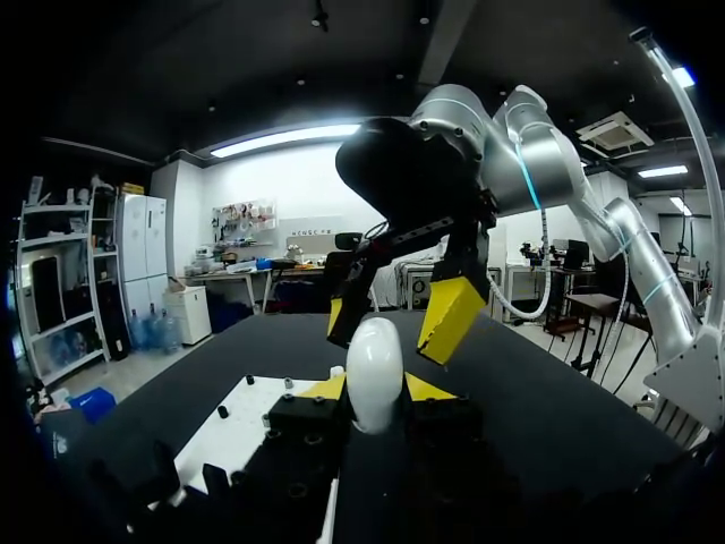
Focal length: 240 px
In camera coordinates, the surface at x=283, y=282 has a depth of 101 in.
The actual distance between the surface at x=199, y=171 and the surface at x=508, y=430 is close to 177 in.
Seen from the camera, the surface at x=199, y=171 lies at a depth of 109 in.
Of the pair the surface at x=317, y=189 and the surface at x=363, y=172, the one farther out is the surface at x=317, y=189.
